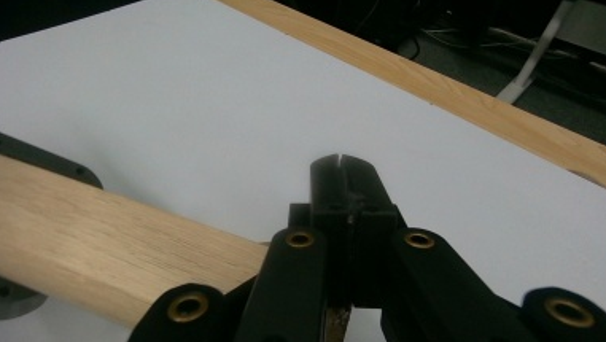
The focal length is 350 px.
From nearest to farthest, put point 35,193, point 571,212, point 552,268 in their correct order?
point 35,193 → point 552,268 → point 571,212

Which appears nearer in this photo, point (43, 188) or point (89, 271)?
point (89, 271)

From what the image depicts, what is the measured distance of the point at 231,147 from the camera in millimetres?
292

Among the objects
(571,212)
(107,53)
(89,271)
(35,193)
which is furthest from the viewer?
(107,53)

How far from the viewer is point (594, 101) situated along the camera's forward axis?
1.55 m

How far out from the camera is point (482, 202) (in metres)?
0.27

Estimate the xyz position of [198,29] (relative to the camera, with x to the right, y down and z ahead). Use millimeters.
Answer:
(-130, -176, 427)

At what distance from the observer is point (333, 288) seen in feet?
0.27

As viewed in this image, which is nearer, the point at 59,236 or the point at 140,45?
the point at 59,236

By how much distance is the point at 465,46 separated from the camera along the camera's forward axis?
5.662 ft

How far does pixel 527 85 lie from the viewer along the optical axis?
5.004 feet

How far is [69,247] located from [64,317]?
13.5 cm

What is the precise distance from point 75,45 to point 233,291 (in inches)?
17.13

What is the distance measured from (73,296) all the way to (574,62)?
2.19 meters

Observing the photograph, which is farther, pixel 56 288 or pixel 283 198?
pixel 283 198

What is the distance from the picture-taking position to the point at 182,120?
1.024 ft

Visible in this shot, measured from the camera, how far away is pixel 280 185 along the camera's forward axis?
267mm

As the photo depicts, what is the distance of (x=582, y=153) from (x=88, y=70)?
1.676 ft

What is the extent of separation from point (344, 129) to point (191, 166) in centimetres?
13.7

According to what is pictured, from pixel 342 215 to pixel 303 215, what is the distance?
16 mm

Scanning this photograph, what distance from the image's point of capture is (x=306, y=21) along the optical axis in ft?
1.65

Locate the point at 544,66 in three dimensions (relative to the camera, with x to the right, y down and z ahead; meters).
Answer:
(1.161, -0.504, 1.640)

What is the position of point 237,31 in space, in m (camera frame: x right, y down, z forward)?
(-0.082, -0.175, 0.431)
